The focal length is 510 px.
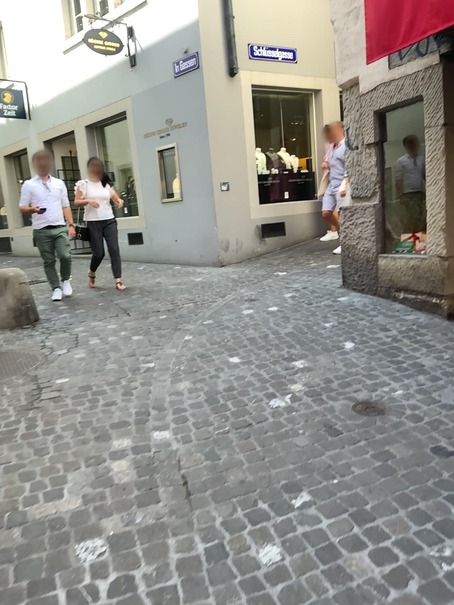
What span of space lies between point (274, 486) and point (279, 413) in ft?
2.19

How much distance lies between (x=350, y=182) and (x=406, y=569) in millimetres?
3788

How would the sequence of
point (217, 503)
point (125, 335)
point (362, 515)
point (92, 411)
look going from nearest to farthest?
point (362, 515), point (217, 503), point (92, 411), point (125, 335)

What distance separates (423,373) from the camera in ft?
10.3

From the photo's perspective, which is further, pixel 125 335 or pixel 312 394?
pixel 125 335

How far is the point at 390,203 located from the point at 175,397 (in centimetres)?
296

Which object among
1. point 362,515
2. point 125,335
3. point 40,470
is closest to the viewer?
point 362,515

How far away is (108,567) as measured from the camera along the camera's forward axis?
174 cm

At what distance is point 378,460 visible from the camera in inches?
89.0

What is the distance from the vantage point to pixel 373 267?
4.77 metres

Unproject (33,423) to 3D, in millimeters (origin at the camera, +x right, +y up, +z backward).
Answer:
(-1086, -682, -2816)

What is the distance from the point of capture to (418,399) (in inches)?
111

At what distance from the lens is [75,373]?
3.56 m

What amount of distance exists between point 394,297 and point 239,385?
2150 mm

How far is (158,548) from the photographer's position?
1822mm

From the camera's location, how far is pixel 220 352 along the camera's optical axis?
3.80 meters

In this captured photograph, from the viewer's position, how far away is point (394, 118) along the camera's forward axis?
176 inches

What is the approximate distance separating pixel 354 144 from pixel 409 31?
169 cm

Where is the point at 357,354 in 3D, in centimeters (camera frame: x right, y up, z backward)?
(90, -38, -353)

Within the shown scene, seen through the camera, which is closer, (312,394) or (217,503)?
(217,503)

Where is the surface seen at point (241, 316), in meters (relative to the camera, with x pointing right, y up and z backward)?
(0.12, -0.15, -4.64)

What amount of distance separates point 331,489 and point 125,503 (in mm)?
852

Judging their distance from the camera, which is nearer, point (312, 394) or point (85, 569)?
point (85, 569)
